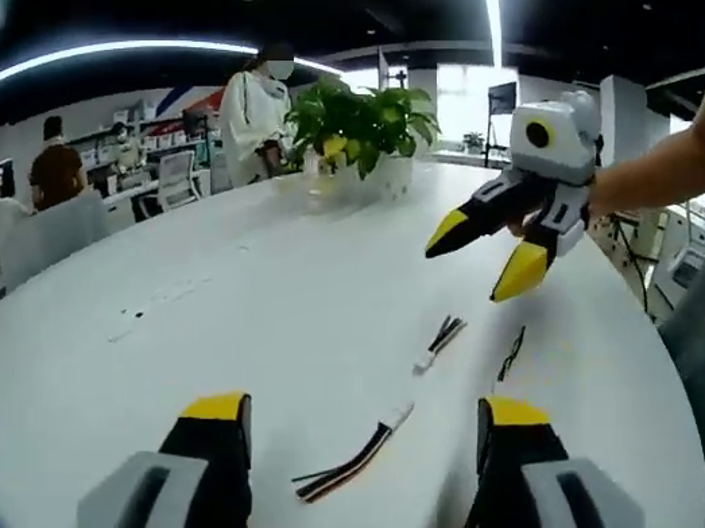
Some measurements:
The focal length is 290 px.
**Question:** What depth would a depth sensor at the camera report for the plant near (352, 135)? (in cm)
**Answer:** roughly 56.6 cm

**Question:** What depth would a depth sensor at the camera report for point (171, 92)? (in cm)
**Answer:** roughly 403.1 cm

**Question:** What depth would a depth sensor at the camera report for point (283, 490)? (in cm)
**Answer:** roughly 11.5 cm

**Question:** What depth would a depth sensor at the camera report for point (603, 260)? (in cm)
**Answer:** roughly 34.9 cm

